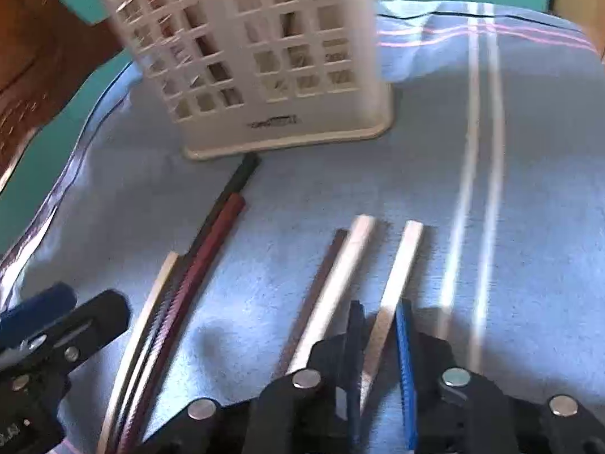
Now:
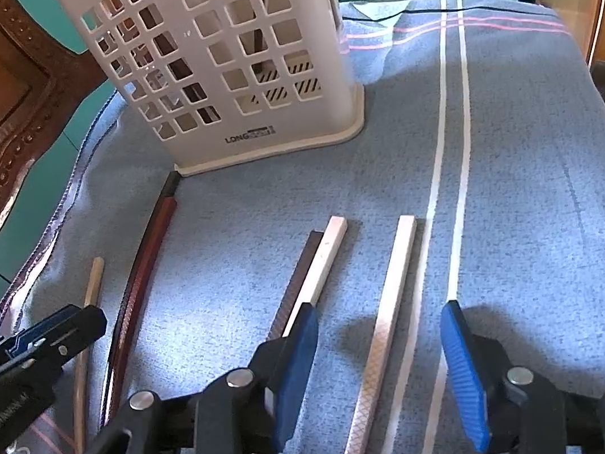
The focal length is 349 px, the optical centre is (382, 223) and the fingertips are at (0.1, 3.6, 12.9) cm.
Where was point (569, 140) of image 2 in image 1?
[598, 157]
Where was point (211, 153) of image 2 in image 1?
[227, 138]
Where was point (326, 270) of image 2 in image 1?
[352, 270]
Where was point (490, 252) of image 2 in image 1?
[521, 263]
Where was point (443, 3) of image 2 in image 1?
[471, 7]
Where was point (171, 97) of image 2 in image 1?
[192, 75]
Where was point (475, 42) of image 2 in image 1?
[506, 50]
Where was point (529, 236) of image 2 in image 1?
[559, 249]
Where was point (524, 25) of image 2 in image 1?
[553, 38]
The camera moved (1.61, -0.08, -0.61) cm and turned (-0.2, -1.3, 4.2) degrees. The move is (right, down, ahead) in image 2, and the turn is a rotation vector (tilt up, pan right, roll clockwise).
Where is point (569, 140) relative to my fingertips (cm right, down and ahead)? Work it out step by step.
Same point in image 1: (598, 157)
Lens distortion: too large to triangulate
Depth by eye: about 15.4 cm
Right of the camera: about 9.4 cm
Down from the camera: about -4.2 cm
Offset = (right, down, depth) - fingertips = (9.4, -4.2, 15.4) - (0.1, 3.6, 12.9) = (9.3, -7.8, 2.5) cm
Would the fingertips close on that exact spot? no
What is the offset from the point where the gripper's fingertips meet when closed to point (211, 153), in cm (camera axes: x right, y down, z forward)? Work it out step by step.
Same point in image 1: (227, 138)
Lens distortion: too large to triangulate
Depth by eye: about 19.8 cm
Right of the camera: about -10.8 cm
Down from the camera: about -4.4 cm
Offset = (right, down, depth) - fingertips = (-10.8, -4.4, 19.8) - (0.1, 3.6, 12.9) = (-10.9, -8.0, 6.9) cm
Would the fingertips close on that exact spot? no
